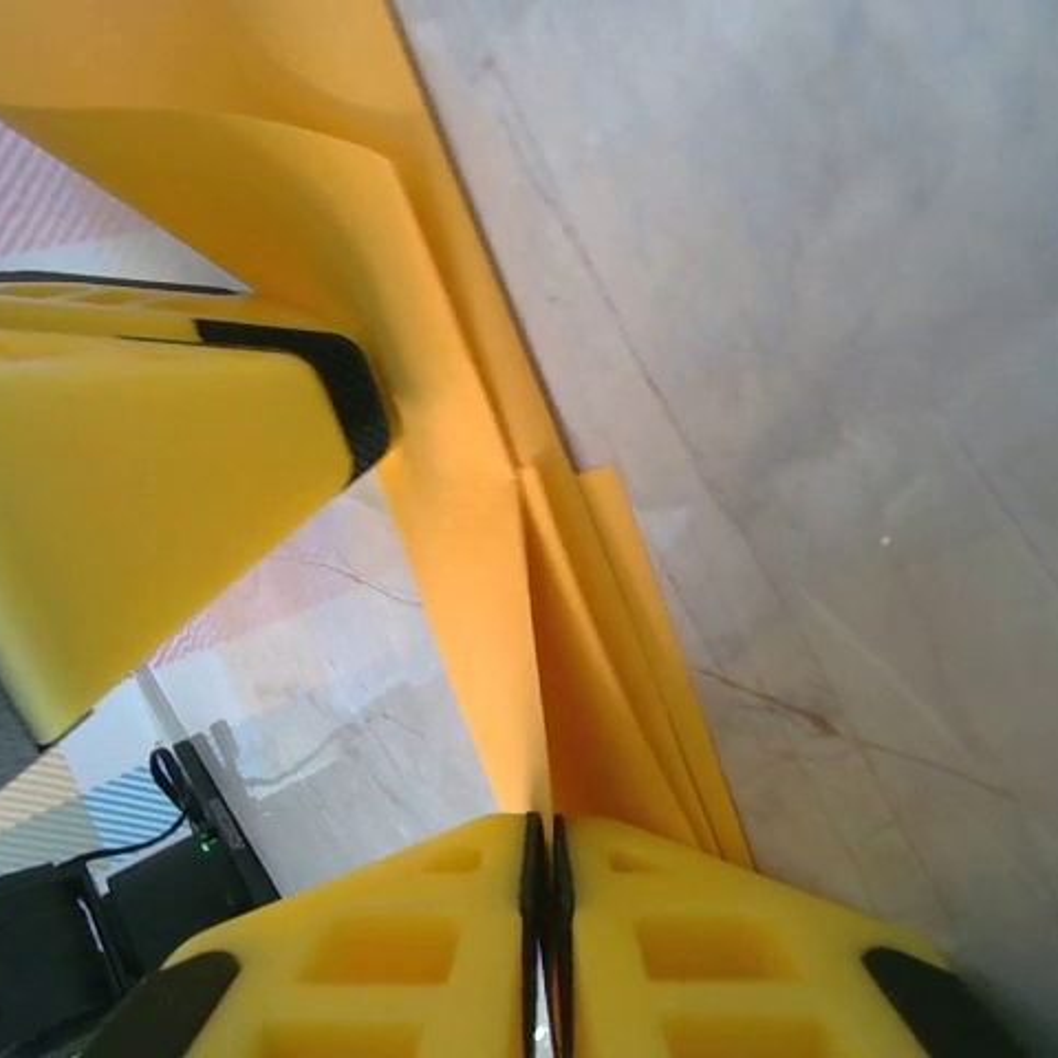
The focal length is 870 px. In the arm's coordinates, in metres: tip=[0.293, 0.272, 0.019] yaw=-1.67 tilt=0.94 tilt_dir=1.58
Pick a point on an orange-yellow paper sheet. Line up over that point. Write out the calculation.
Orange-yellow paper sheet: pixel (267, 126)
Spot straight below the gripper: (616, 816)
Error right in the image ≈ -0.044 m
Error up in the image ≈ 0.068 m
Image right, in the arm's axes = (cos(yaw), sin(yaw)) = (cos(-1.67), sin(-1.67)) = (-0.099, -0.995)
Image up, in the arm's axes = (-sin(yaw), cos(yaw)) = (0.995, -0.099)
Move = error right × image right + error up × image up = -0.044 × (-0.099, -0.995) + 0.068 × (0.995, -0.099) = (0.072, 0.037) m
New position = tip + move = (0.293, 0.272) + (0.072, 0.037) = (0.365, 0.309) m
Distance to move = √(0.072² + 0.037²) = 0.081 m
Already lined up (within 0.02 m)? 0.081 ≥ 0.02, so no
